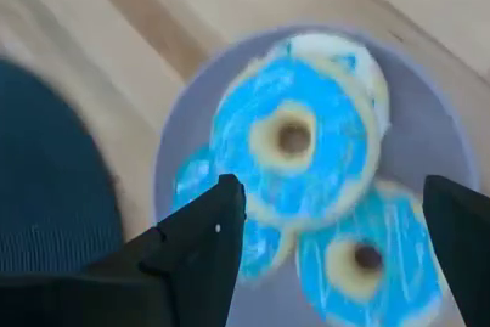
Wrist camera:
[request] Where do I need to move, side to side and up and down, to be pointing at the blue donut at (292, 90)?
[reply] Move 13 millimetres to the left and 8 millimetres up to align with the blue donut at (292, 90).
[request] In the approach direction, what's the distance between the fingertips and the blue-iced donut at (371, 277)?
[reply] About 59 millimetres along the axis.
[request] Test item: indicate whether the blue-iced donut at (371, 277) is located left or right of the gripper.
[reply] I'm going with right.
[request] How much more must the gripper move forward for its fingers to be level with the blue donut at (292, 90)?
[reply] Something like 73 millimetres.
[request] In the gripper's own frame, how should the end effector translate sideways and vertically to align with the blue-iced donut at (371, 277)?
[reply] To line the gripper up with the blue-iced donut at (371, 277) in its own frame, it should move 25 millimetres to the right and 82 millimetres down.
